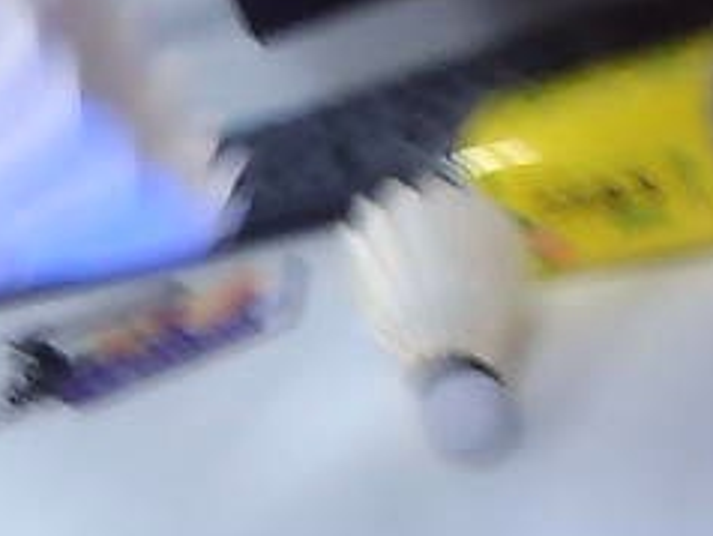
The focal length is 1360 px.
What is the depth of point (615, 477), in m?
0.35
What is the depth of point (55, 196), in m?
0.21
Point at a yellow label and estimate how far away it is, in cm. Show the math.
Pixel: (603, 157)
Opposite edges: (598, 67), (627, 259)
Span in pixels = √((627 − 598)² + (259 − 67)²) = 194 px
Physical span ≈ 6.2 cm
Depth = focal length × physical span ÷ span in pixels = 1360 × 6.2 ÷ 194 = 43.5 cm
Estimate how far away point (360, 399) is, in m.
0.47
